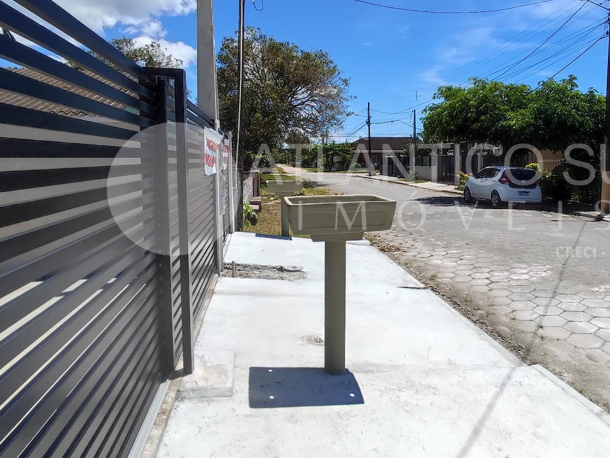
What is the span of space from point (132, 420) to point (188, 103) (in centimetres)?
214

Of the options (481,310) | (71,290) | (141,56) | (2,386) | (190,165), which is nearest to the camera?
(2,386)

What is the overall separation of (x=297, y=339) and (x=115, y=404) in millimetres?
1913

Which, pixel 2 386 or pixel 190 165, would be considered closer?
pixel 2 386

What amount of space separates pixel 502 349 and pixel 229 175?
17.4 feet

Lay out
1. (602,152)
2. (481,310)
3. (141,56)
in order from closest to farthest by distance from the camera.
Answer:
(481,310)
(602,152)
(141,56)

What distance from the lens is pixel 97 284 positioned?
1.99 meters

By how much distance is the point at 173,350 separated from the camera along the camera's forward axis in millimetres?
3222

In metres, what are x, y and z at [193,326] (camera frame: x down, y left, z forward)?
(0.70, 0.78, 3.84)

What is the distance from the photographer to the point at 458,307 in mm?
5148

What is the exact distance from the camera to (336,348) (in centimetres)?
332

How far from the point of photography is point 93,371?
6.48ft

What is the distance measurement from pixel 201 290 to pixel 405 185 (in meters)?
24.2

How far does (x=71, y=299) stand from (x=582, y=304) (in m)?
4.98

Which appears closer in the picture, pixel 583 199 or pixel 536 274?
pixel 536 274

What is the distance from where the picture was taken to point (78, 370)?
1.83 meters

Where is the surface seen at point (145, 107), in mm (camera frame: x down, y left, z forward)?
(-657, 829, 2671)

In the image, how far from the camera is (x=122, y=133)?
236cm

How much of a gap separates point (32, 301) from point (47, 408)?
33cm

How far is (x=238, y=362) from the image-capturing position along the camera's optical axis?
357cm

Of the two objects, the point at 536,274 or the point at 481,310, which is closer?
the point at 481,310

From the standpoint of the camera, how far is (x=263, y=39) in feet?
71.8

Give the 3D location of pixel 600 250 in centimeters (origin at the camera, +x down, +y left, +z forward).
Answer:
(40, -517, 778)
